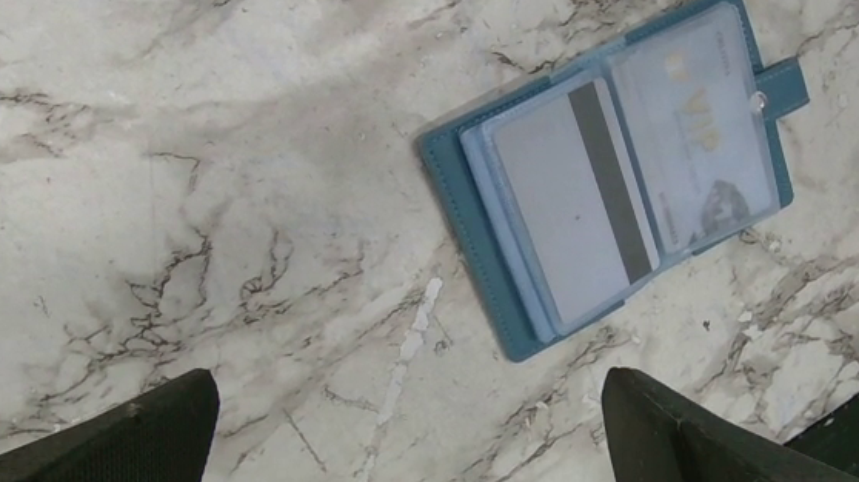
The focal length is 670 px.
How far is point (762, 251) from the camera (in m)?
0.33
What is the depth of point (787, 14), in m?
0.30
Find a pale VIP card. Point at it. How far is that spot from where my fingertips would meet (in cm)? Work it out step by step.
Where the fingertips would meet: pixel (408, 382), depth: about 14.9 cm
Pale VIP card: pixel (682, 76), depth: about 27.5 cm
Ahead = object depth - fingertip depth = 27.5 - 14.9 = 12.6 cm
Right of the fingertips: about 10.7 cm
Down from the fingertips: about -11.1 cm
Distance = sqrt(ahead^2 + right^2 + down^2) = sqrt(12.6^2 + 10.7^2 + (-11.1)^2) = 19.9 cm
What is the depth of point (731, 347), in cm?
33.5
